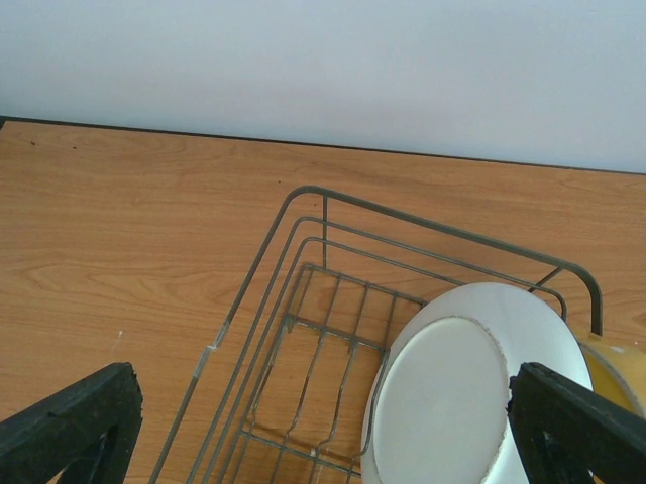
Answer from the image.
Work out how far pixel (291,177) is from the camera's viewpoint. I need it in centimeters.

47.4 cm

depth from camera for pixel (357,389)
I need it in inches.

14.5 in

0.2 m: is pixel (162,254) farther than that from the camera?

yes

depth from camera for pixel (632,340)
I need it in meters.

0.398 m

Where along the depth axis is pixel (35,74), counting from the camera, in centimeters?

44.6 cm

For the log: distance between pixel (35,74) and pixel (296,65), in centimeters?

30.3 cm

